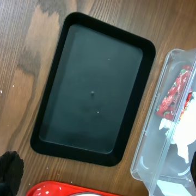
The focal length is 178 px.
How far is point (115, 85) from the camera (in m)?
0.384
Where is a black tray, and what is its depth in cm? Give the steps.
Pixel: (90, 87)
Opposite edges: (74, 159), (113, 26)
Apparent size = √((113 - 74)² + (159 - 26)²) = 139 px
Actual size ≈ 29.1 cm
Distance = focal length · actual size / apparent size = 178 · 29.1 / 139 = 37.3 cm
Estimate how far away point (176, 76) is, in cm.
40.7
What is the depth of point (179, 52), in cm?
40.5
